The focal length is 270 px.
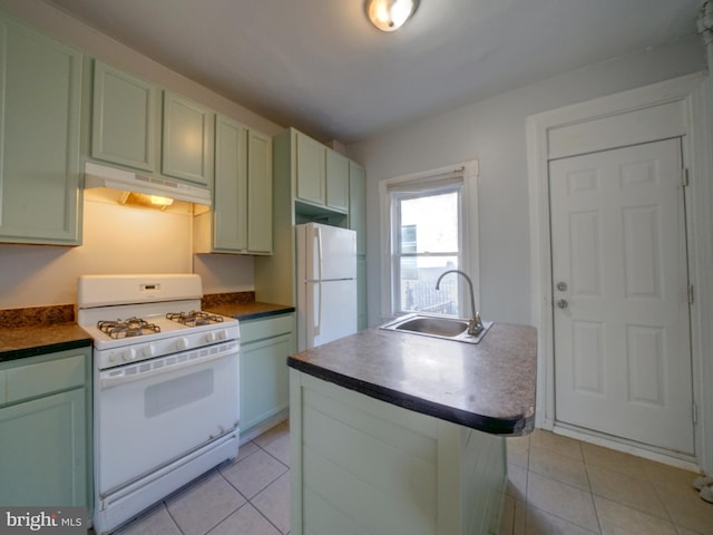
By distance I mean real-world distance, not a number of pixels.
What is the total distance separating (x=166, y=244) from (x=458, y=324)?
7.17ft

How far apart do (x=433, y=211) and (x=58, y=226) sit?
2728 mm

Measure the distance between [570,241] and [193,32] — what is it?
117 inches

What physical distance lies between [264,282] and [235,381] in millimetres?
977

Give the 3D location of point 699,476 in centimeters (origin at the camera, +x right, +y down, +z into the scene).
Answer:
(202, 123, 157)

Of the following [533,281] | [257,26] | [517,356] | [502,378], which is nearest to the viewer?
[502,378]

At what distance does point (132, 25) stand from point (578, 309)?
11.7 ft

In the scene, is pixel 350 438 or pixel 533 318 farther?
pixel 533 318

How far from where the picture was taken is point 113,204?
1.80 meters

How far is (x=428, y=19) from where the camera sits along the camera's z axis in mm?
1572

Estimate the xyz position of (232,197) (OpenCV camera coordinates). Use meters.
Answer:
(-0.99, -0.56, 2.13)

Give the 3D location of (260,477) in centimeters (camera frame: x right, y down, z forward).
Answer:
(-58, 126, 160)

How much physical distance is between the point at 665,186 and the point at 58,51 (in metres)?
3.63

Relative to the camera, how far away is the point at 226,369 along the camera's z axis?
5.51 ft

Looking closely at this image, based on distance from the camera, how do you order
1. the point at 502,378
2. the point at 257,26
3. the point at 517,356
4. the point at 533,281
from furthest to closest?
the point at 533,281
the point at 257,26
the point at 517,356
the point at 502,378

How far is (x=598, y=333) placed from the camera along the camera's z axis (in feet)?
6.34

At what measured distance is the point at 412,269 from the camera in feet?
9.37

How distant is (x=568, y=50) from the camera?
1.82 meters

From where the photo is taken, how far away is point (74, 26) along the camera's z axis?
1630 mm

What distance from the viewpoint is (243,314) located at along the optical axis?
1861 mm

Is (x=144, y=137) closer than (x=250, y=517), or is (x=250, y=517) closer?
(x=250, y=517)

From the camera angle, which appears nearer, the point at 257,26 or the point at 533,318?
the point at 257,26

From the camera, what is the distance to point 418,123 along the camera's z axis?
2738 millimetres
